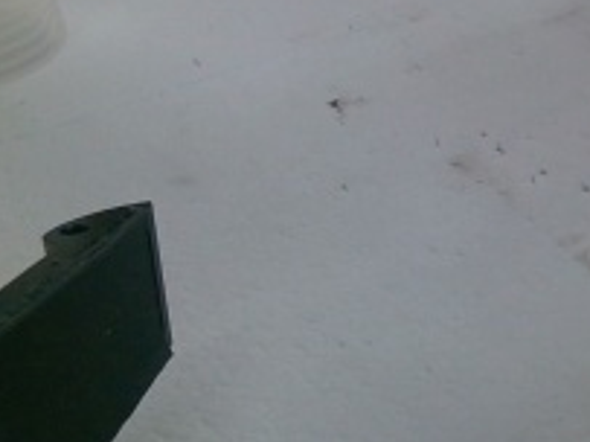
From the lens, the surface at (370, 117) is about 21.4 cm away.
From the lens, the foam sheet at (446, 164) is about 19.5 cm away.
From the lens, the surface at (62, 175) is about 19.7 cm away.
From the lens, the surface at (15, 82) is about 23.4 cm away.
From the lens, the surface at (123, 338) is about 8.8 cm away.
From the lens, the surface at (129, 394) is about 8.9 cm away.
